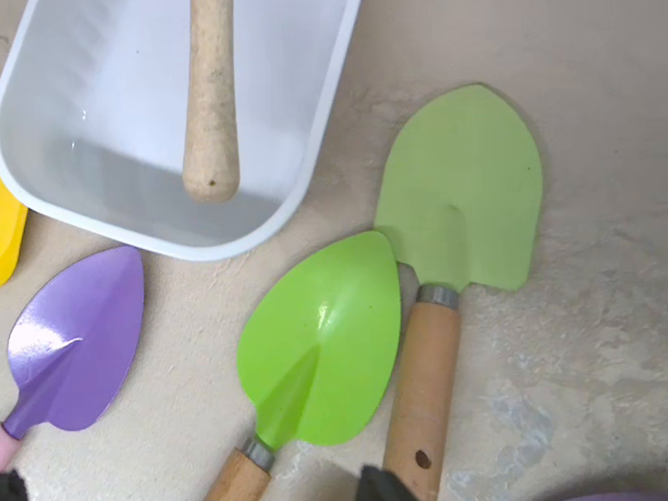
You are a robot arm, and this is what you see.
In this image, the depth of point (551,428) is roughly 29 cm.
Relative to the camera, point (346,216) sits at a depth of 30 cm.
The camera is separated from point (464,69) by 32 cm.
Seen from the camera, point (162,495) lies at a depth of 27 cm.
